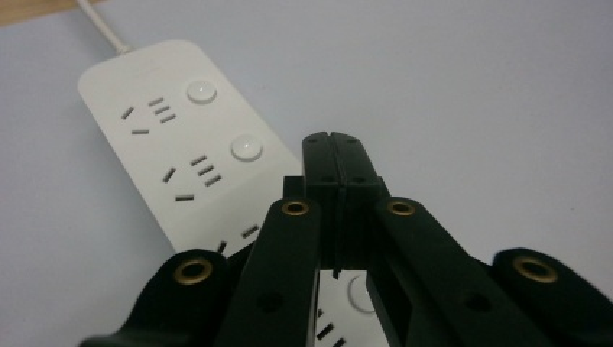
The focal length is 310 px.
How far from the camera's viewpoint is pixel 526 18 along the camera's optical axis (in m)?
0.315

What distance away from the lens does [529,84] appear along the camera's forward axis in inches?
10.28

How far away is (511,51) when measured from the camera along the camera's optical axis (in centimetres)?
28.2

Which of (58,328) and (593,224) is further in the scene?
(593,224)

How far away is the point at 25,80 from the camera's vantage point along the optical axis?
194mm

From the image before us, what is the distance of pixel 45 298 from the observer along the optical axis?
0.137m

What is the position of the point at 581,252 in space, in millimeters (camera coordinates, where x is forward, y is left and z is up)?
(186, -165, -47)

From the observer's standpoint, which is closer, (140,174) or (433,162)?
(140,174)

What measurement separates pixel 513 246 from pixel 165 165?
0.642 ft

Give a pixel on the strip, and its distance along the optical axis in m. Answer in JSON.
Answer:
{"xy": [174, 138], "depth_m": 0.149}

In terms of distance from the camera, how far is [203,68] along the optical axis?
0.174 m

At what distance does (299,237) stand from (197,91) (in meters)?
0.124

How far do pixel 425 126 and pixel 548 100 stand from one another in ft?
0.399

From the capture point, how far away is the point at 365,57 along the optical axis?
0.821ft

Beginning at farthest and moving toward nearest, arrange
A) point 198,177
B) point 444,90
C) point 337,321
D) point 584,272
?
point 444,90, point 584,272, point 198,177, point 337,321

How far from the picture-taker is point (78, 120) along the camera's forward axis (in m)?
0.184

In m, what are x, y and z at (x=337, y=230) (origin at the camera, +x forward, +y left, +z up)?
(0.085, -0.008, -0.015)

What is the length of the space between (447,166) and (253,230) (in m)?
0.138
